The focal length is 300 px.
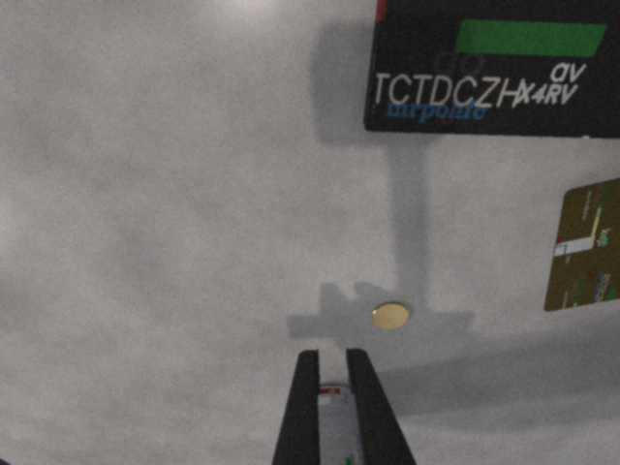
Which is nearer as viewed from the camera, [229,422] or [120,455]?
[229,422]

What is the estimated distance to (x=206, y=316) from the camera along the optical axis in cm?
19.1

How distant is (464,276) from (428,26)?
0.129 metres

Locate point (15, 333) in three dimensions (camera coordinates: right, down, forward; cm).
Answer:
(-19.4, 6.7, 19.9)

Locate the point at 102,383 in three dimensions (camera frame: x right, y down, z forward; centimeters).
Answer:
(-15.7, 11.4, 23.0)

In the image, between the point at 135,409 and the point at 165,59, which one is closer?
the point at 165,59

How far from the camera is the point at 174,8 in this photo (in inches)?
4.23

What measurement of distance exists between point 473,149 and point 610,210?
8.3 cm

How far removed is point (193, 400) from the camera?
243mm

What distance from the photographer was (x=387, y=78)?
0.359 ft

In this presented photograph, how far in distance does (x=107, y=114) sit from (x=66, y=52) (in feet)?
0.077

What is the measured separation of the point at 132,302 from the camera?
0.185 metres

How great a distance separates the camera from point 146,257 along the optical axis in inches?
6.54

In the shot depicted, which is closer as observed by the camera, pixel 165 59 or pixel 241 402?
pixel 165 59

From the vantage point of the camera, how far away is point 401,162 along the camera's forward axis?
13.8 centimetres

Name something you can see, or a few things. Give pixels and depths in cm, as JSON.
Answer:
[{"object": "coin", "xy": [389, 315], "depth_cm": 18.8}, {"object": "card", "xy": [586, 248], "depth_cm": 16.3}]

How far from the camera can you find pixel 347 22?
110mm

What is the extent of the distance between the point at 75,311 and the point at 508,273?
26.1 cm
